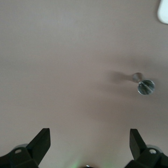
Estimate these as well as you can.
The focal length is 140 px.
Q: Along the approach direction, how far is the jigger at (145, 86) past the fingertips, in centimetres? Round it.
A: Around 24 centimetres
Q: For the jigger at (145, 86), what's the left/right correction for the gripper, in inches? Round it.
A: 6 inches to the right
